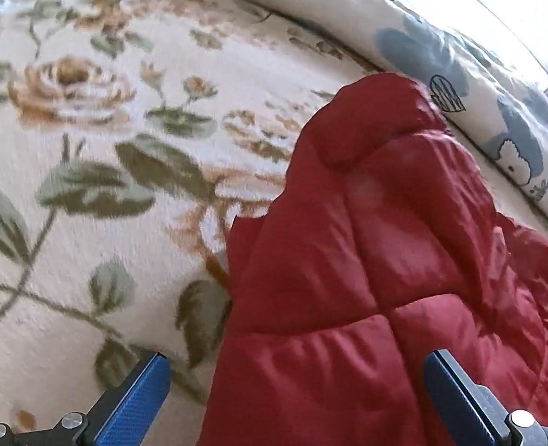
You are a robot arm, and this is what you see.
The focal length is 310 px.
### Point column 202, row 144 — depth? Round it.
approximately 0.23 metres

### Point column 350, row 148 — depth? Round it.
approximately 0.14 metres

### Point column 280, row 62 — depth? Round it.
approximately 0.37 metres

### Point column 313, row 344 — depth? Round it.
approximately 0.10 metres

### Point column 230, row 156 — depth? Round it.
approximately 0.24 metres

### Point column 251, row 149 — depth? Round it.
approximately 0.25 metres

